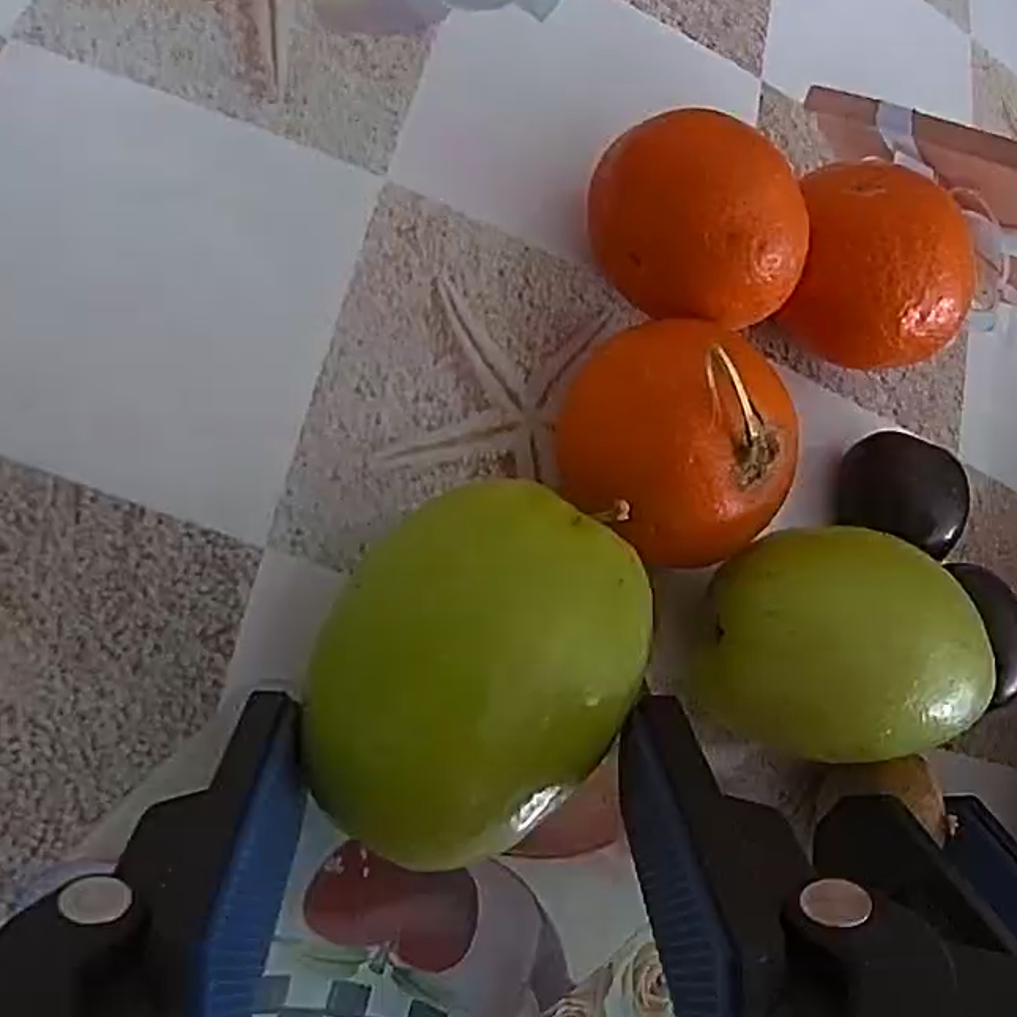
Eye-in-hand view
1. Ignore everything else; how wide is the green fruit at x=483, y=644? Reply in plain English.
3.6 cm or so.
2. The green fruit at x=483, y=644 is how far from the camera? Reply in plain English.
The camera is 10.5 cm from the green fruit at x=483, y=644.
